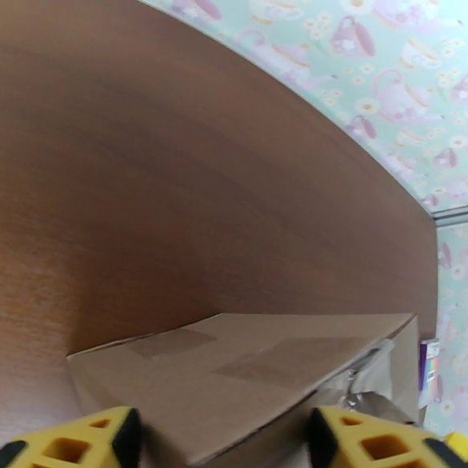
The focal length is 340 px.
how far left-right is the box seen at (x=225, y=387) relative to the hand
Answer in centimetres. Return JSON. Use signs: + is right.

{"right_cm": -0.3}

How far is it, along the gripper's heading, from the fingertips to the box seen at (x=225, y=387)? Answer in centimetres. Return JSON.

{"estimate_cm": 1.7}

